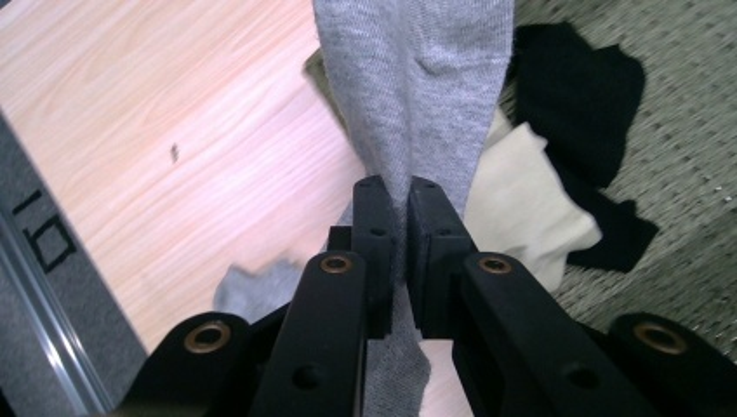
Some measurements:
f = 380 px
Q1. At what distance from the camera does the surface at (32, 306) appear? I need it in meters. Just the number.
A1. 1.012

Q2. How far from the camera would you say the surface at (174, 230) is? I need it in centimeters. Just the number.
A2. 31.2

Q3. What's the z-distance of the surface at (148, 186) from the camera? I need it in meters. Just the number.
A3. 0.318

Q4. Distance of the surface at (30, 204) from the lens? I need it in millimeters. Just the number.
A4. 1035

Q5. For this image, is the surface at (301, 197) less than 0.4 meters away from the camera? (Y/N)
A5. Y

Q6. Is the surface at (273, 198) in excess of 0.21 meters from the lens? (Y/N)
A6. Y

